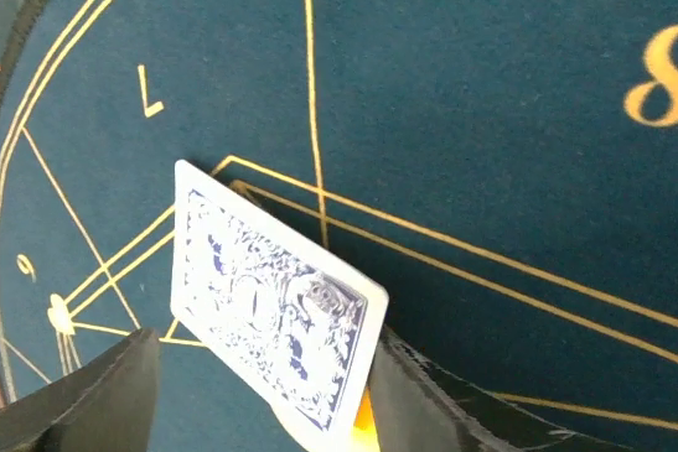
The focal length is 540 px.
- fingertip distance (the blue-backed card at (273,301)) (inches): 0.9
